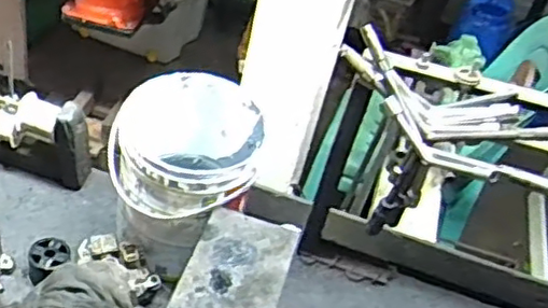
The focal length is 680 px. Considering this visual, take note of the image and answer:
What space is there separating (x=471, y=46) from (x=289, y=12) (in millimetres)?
393

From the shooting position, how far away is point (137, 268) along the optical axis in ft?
2.744

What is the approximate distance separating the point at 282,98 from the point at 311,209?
0.600ft

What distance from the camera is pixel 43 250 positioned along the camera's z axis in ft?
2.702

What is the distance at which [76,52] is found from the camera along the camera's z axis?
2445 mm

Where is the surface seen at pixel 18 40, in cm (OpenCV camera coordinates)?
(-55.8, -25.1, 143.6)

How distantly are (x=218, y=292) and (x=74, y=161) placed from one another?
0.349m

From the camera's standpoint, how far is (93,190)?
0.976 metres

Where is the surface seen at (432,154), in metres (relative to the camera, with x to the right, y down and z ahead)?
(0.150, 0.001, 0.704)

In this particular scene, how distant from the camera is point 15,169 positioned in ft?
3.176

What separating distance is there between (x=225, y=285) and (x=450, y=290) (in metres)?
0.399

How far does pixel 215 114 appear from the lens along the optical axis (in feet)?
3.029

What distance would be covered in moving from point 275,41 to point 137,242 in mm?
334

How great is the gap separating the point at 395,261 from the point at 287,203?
16.4 cm

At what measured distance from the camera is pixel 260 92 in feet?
3.409

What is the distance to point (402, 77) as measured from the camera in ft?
2.520

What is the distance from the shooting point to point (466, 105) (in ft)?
2.458

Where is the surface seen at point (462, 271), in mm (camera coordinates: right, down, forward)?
(245, 158, 966)

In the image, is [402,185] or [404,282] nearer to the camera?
[402,185]

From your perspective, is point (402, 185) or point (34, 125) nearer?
point (402, 185)
